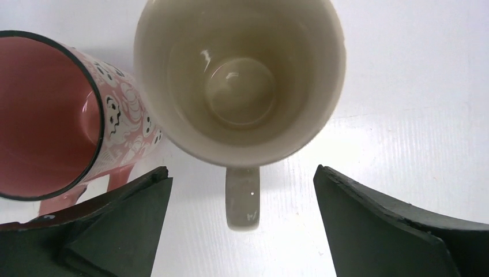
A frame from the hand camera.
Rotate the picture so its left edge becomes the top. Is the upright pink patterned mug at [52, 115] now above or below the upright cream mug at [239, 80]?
Above.
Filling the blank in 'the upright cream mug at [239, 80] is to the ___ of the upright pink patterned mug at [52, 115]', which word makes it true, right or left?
Right.
